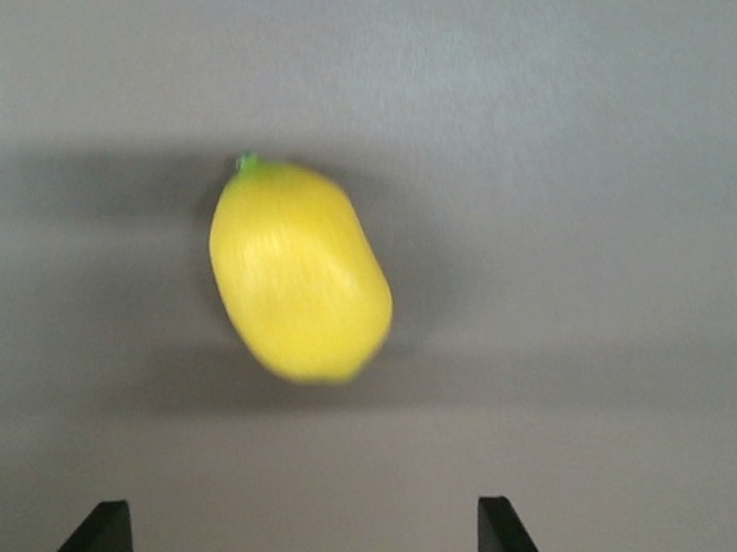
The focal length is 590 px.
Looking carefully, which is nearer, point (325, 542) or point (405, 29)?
point (405, 29)

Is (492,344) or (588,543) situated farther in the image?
(588,543)

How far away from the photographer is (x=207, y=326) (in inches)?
10.46

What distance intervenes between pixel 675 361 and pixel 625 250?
6.1 centimetres

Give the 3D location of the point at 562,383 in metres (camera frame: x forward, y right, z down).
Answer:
(0.279, 0.091, 0.051)

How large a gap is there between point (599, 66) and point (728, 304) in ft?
0.41

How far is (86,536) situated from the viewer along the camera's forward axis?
124mm

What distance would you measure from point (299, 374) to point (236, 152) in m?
0.10

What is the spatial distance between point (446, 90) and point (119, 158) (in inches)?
5.53

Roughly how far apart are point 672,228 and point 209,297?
20.7cm

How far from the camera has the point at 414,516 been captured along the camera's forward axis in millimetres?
293

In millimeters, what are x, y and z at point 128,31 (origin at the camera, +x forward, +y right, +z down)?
(235, -97, -99)

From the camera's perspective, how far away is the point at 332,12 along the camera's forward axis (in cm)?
23.7

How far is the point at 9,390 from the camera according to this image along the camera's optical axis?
0.881ft

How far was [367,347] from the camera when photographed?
0.23 metres

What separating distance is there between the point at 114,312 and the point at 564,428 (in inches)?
8.58

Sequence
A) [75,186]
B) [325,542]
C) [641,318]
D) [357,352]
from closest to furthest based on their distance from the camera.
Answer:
[357,352] → [75,186] → [641,318] → [325,542]

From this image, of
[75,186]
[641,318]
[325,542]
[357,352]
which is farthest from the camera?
[325,542]

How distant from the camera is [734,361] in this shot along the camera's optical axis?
0.28 m

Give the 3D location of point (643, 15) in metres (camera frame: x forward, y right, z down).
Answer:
(0.243, 0.110, -0.105)

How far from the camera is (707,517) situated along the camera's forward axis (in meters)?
0.30

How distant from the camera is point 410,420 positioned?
0.921 ft
